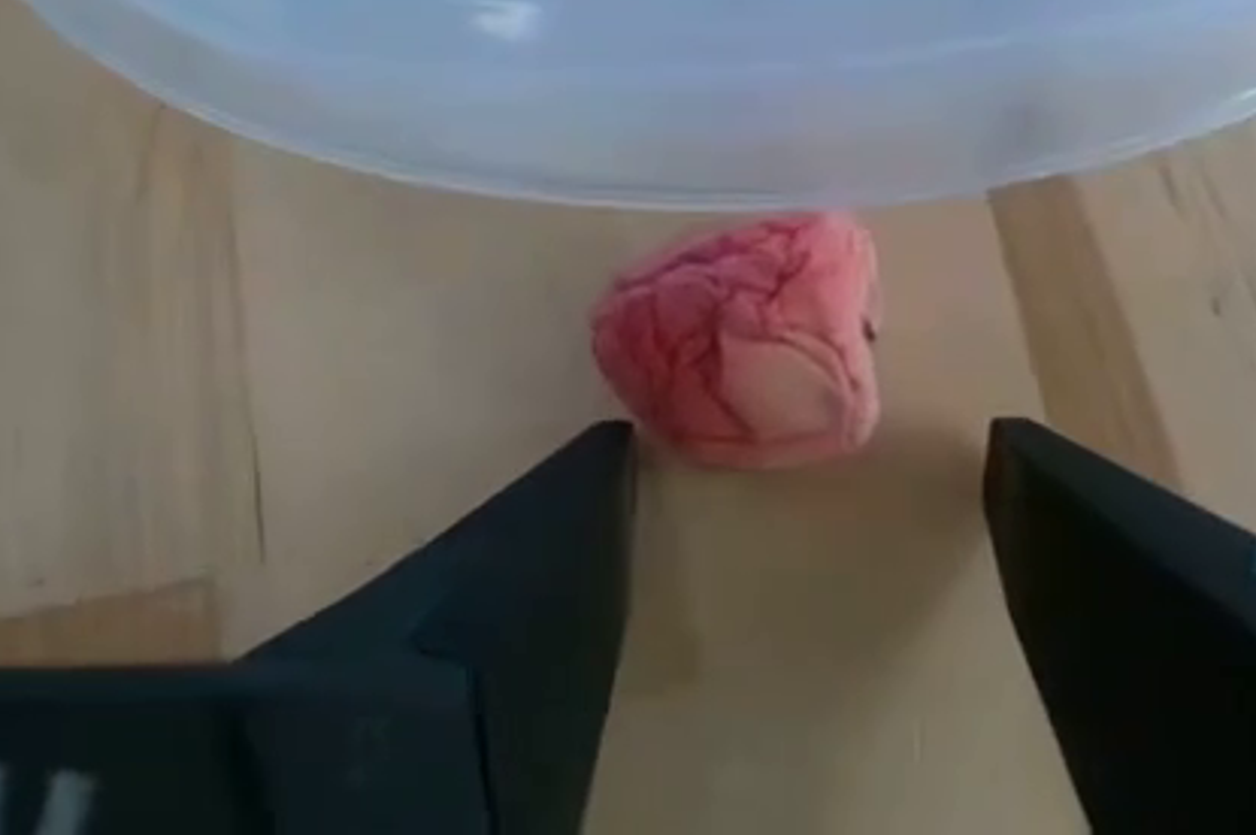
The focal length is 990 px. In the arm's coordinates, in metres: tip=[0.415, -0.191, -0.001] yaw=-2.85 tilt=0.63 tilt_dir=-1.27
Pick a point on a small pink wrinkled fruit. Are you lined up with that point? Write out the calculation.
Small pink wrinkled fruit: at (733, 322)
Where the gripper would land if it went straight down: (830, 467)
Error right in the picture ~ -0.011 m
Error up in the picture ~ 0.014 m
Picture right, in the arm's axes = (cos(yaw), sin(yaw)) = (cos(-2.85), sin(-2.85)) = (-0.958, -0.287)
Picture up, in the arm's axes = (-sin(yaw), cos(yaw)) = (0.287, -0.958)
Move = error right * picture right + error up * picture up = -0.011 * (-0.958, -0.287) + 0.014 * (0.287, -0.958) = (0.015, -0.010) m
New position = tip + move = (0.415, -0.191) + (0.015, -0.010) = (0.430, -0.201) m
Distance to move = sqrt(0.015**2 + (-0.010)**2) = 0.018 m
Lined up (within 0.02 m)? 0.018 < 0.02, so yes
